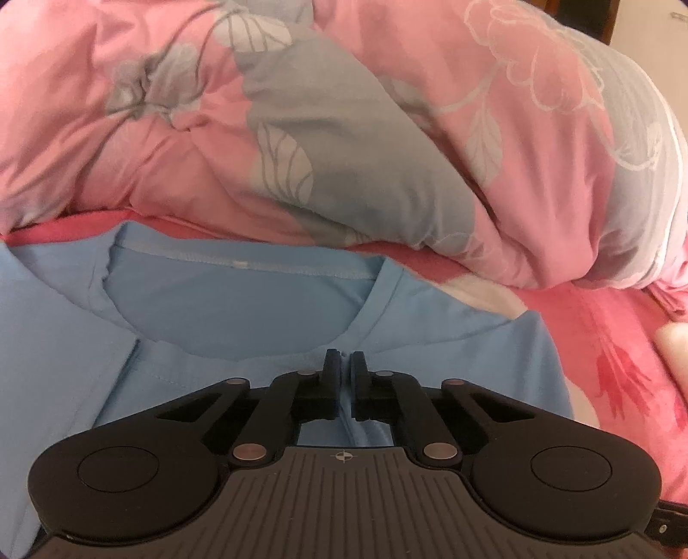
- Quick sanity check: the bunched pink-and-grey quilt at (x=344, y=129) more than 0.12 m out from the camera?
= yep
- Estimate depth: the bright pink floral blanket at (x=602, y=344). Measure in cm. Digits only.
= 24.5
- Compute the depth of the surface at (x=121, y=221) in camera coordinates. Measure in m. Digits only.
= 0.182
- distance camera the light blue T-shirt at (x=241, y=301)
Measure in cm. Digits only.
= 17.4
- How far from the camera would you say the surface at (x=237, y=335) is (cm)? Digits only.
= 15.9
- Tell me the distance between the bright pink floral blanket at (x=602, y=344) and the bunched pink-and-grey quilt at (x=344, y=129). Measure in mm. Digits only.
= 309
